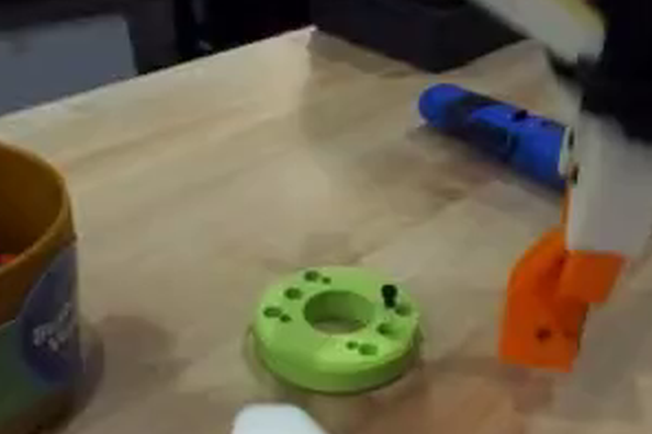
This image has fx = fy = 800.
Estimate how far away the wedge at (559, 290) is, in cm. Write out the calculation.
Real size ≈ 4.1 cm
Opposite edges: (514, 267), (590, 307)
Apparent size = √((590 − 514)² + (307 − 267)²) = 86 px
Depth = focal length × real size / apparent size = 800 × 4.1 / 86 = 38.1 cm
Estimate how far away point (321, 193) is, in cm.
56.3
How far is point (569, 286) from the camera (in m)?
0.36
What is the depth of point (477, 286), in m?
0.50
